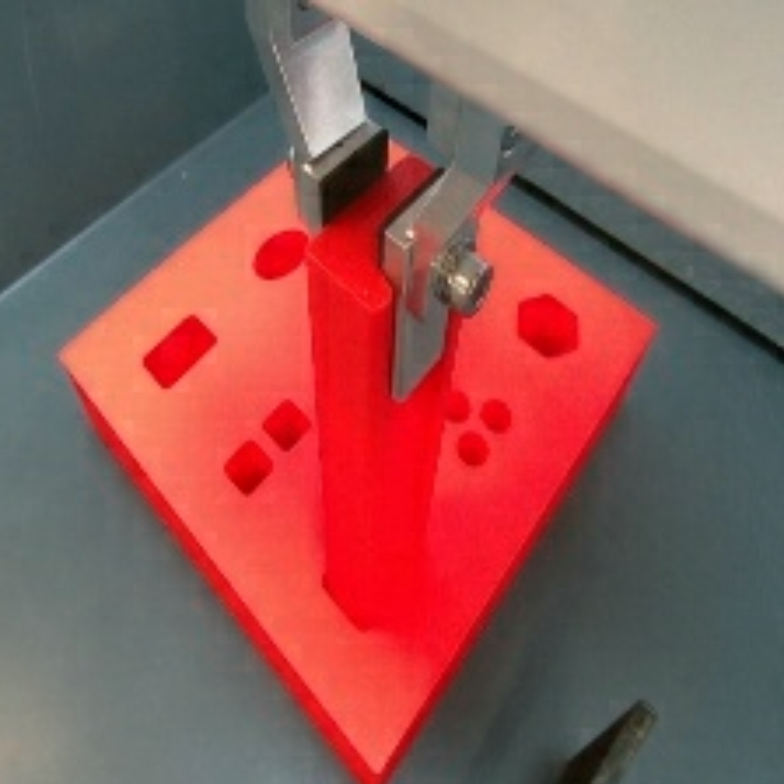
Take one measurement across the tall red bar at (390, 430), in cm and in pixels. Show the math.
Physical span: about 13.6 cm
Opposite edges: (375, 185), (402, 622)
Apparent span = sqrt((402 - 375)^2 + (622 - 185)^2) = 438 px
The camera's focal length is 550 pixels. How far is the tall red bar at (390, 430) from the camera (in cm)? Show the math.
Distance from the camera = focal length * physical span / apparent span = 550 * 13.6 / 438 = 17.1 cm
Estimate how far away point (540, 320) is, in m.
0.307
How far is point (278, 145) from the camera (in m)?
0.445
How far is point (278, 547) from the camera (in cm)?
23.8
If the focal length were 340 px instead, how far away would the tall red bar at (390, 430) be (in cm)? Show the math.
Distance from the camera = focal length * physical span / apparent span = 340 * 13.6 / 438 = 10.6 cm
